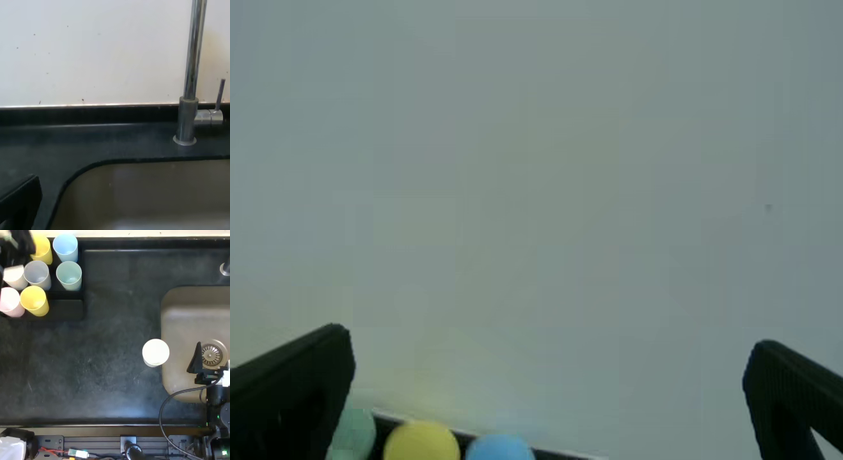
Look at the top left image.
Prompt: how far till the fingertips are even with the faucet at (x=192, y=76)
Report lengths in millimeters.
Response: 315 mm along the approach axis.

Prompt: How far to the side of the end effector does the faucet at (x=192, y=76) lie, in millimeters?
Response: 89 mm to the right or so.

